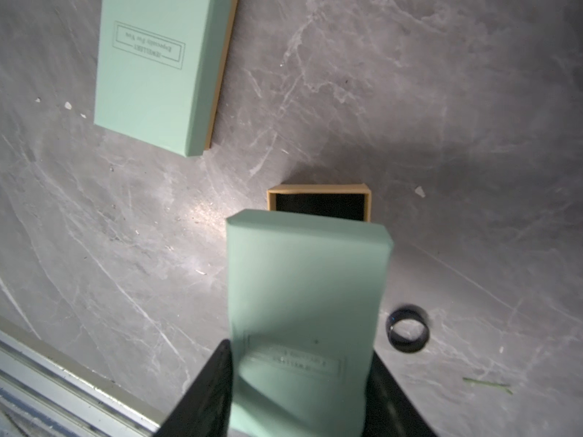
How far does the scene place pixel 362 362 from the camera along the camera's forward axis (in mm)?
76

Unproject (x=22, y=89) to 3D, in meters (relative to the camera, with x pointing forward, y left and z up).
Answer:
(0.149, 0.170, 0.076)

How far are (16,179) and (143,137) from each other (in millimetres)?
132

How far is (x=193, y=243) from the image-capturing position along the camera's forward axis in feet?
0.517

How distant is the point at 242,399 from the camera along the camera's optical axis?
0.086 m

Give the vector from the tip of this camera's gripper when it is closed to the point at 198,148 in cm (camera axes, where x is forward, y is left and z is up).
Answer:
(2.7, 4.5, 8.2)

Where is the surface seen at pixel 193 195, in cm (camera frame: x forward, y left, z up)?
(14.9, 6.0, 1.3)

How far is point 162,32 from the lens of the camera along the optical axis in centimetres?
10.2

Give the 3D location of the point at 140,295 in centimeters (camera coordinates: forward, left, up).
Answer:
(17.4, 10.8, -5.1)

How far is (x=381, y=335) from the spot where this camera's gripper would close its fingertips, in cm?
8.3

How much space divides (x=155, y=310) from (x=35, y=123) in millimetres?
138

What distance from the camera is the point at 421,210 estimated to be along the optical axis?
0.435ft

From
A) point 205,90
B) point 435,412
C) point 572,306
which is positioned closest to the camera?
point 205,90

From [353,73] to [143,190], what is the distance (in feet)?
0.455

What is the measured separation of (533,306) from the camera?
136mm

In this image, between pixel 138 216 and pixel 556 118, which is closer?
pixel 556 118

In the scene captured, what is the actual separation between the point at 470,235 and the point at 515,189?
28 mm

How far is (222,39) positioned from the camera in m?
0.113

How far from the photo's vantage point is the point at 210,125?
0.131 m

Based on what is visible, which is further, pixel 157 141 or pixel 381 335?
pixel 381 335

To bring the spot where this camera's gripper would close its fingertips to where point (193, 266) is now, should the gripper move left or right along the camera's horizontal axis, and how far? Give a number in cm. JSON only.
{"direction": "left", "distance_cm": 6.3}

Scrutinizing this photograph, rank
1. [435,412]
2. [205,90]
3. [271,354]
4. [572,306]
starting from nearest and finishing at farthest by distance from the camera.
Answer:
[271,354] → [205,90] → [572,306] → [435,412]

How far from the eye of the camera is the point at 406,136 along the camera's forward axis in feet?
0.410

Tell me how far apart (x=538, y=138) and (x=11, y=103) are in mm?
301

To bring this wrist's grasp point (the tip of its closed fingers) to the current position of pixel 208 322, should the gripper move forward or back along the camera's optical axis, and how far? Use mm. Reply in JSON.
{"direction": "forward", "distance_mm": 75}
